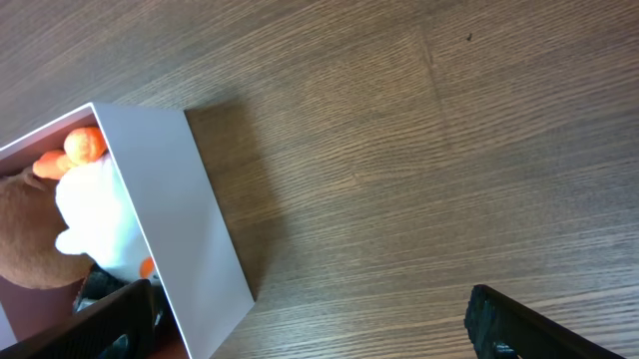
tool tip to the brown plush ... 28.2 centimetres
